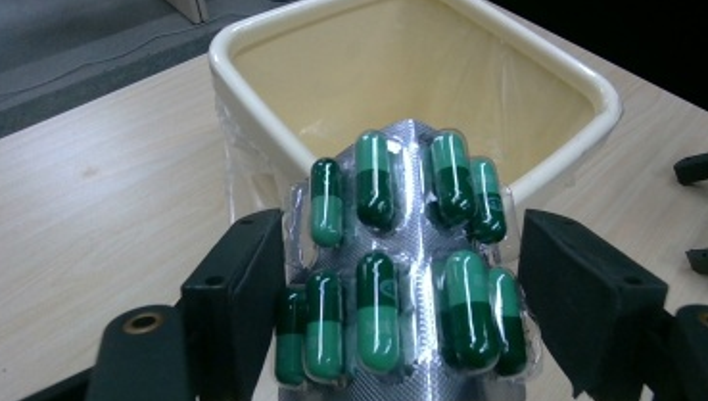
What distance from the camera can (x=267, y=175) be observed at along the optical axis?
0.205 m

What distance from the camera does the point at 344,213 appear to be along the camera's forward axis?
95 millimetres

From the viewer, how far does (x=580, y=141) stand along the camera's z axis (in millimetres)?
176

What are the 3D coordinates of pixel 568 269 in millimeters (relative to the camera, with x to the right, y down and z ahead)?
(42, 13, 78)

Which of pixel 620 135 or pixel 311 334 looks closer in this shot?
pixel 311 334

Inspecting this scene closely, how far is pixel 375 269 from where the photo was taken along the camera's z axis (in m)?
0.083

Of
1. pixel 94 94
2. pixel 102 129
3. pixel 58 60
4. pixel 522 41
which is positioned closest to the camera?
pixel 522 41

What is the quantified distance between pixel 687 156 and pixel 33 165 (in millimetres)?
582

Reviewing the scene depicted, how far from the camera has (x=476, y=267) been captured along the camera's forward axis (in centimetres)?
8.1

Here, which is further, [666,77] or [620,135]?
[666,77]

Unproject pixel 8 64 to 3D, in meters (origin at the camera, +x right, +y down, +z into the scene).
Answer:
(-1.158, -0.457, 1.452)

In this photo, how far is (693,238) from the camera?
0.330m

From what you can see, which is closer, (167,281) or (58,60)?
(167,281)

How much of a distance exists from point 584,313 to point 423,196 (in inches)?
1.55

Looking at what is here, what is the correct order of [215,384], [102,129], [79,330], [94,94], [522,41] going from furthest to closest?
[94,94] → [102,129] → [79,330] → [522,41] → [215,384]

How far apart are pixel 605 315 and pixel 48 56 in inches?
73.51

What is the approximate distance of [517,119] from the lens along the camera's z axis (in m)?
0.249

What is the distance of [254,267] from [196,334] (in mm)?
15

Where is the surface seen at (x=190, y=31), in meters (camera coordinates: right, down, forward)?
(-0.616, -0.639, 1.614)

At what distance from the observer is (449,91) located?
28.6cm

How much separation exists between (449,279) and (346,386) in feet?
0.094

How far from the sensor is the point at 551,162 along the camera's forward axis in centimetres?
16.7

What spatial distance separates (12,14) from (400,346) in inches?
84.20
